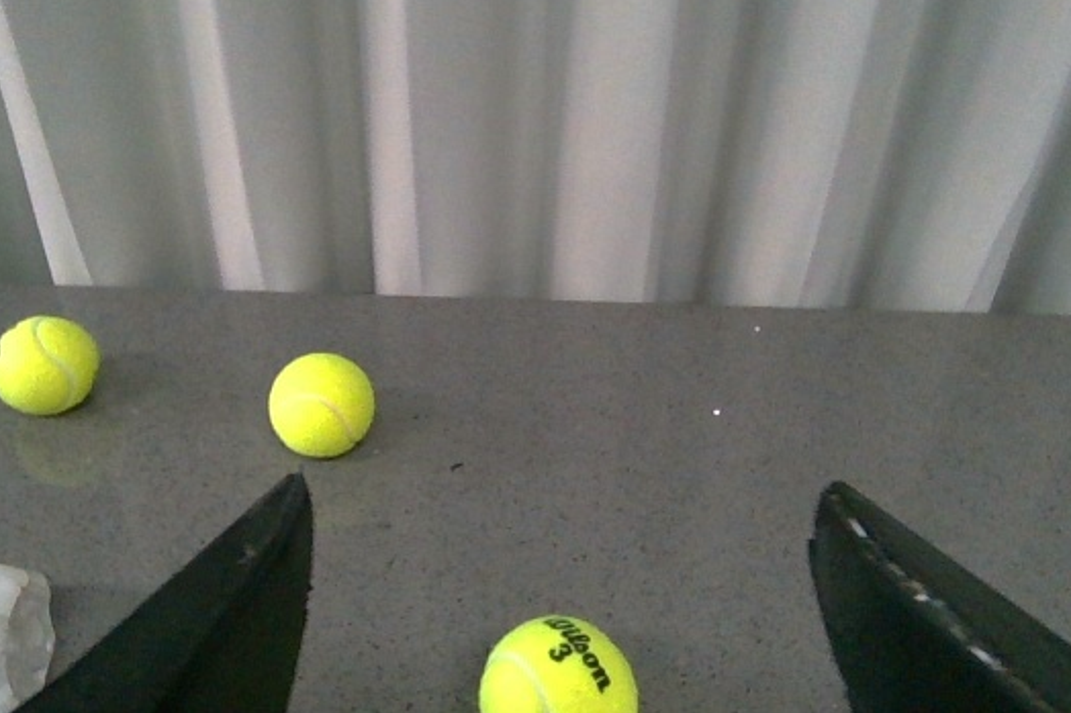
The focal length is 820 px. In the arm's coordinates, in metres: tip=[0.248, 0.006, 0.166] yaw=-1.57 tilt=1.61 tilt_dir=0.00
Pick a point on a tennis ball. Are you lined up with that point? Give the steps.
Tennis ball: pixel (556, 695)
Spot straight below the gripper: below the picture
Offset right in the picture ≈ 0.016 m
Offset up in the picture ≈ 0.135 m
Picture right, in the arm's axes = (cos(yaw), sin(yaw)) = (cos(-1.57), sin(-1.57)) = (0.001, -1.000)
Picture up, in the arm's axes = (-sin(yaw), cos(yaw)) = (1.000, 0.001)
Move = offset right × picture right + offset up × picture up = 0.016 × (0.001, -1.000) + 0.135 × (1.000, 0.001) = (0.135, -0.016) m
Target = tip + move = (0.248, 0.006) + (0.135, -0.016) = (0.383, -0.010) m
Length of the move = √(0.135² + (-0.016)²) = 0.136 m
Lined up (within 0.02 m)? 0.136 ≥ 0.02, so no
